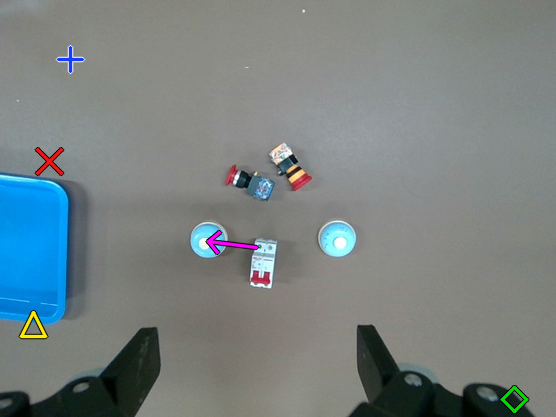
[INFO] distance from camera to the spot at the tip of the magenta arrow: 555 millimetres
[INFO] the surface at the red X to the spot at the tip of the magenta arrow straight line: 327 millimetres
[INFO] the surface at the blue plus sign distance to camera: 570 millimetres
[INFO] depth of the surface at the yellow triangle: 637 millimetres
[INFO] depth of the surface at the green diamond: 94 millimetres
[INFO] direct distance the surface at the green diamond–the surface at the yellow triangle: 782 millimetres
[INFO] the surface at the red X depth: 594 millimetres
